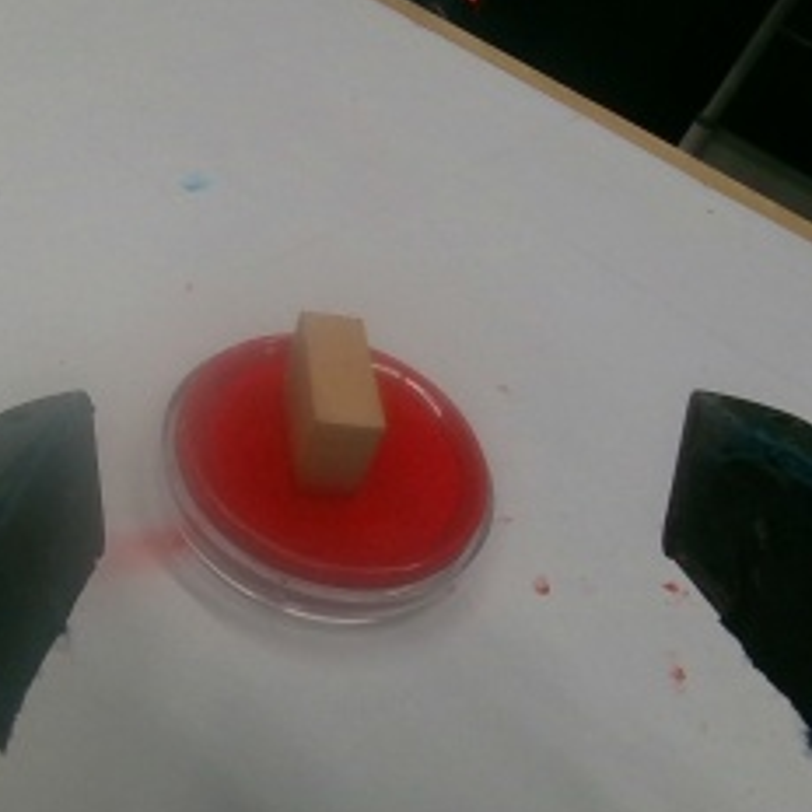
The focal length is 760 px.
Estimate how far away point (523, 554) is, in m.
0.192
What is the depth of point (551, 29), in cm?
158.5
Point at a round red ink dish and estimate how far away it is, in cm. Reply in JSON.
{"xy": [236, 516], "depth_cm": 15.7}
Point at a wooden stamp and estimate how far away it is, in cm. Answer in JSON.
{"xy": [337, 400], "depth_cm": 15.5}
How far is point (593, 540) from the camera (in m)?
0.203
